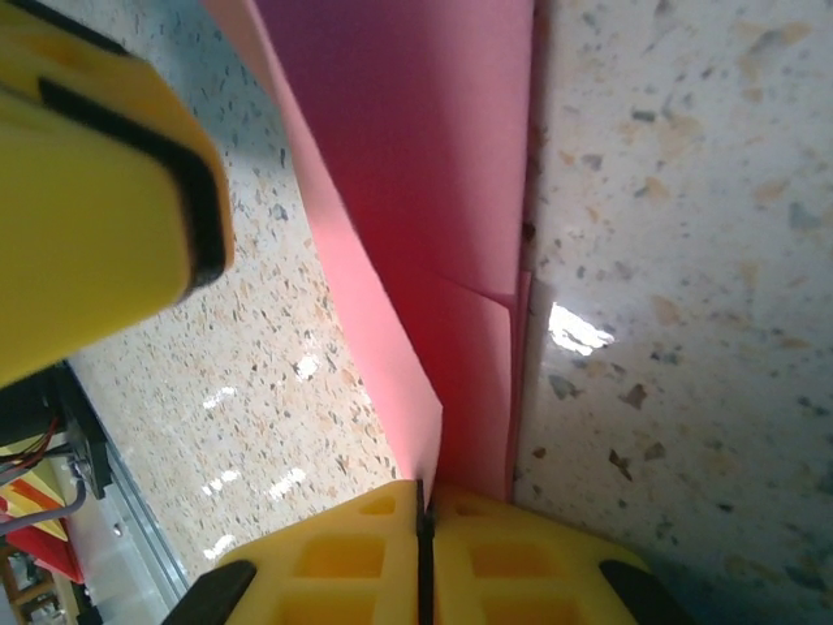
depth at the paper at <430, 168> (centimetres) ... 7
shift to point the jaws at the paper at <430, 168> (centimetres) ... right: 0 / up: 6
